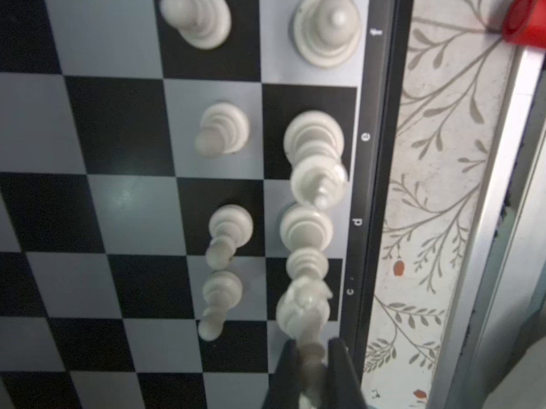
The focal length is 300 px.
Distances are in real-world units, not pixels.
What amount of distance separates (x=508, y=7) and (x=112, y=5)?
131 mm

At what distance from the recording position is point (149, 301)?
0.461 feet

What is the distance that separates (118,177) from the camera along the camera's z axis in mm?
117

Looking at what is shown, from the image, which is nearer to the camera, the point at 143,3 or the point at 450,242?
the point at 143,3

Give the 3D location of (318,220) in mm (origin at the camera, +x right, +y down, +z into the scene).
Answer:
(17, 5, 107)

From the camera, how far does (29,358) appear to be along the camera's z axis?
16.1 centimetres

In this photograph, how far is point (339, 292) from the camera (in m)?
0.129

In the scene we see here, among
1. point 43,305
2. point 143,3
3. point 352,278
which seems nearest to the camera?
point 143,3

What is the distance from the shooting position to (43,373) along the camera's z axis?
0.542 feet

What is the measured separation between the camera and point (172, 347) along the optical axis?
0.495ft

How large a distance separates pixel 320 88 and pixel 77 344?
0.152 metres

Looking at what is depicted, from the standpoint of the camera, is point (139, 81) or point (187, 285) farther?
point (187, 285)

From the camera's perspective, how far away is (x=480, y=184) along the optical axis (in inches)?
4.73

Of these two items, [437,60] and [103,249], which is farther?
[103,249]

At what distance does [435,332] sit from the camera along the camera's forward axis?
0.156 m

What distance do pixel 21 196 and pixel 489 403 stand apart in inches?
9.40

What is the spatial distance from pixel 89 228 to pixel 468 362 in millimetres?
199

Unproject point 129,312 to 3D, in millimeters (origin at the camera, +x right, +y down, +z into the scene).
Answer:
(-61, 44, 144)

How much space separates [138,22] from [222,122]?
0.038 metres

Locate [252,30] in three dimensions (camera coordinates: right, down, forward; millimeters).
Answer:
(-6, -50, 91)

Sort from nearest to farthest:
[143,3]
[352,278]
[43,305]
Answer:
[143,3], [352,278], [43,305]

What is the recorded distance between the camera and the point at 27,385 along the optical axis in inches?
6.67

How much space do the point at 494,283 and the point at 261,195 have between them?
0.125 meters
